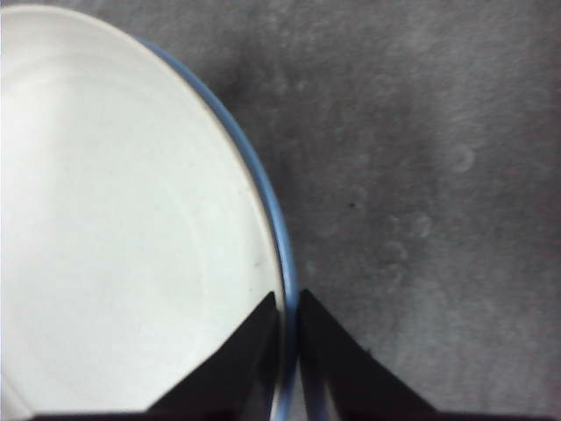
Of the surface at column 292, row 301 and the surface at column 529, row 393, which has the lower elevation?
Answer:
The surface at column 529, row 393 is lower.
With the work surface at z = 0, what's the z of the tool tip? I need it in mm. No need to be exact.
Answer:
I'd estimate 106 mm.
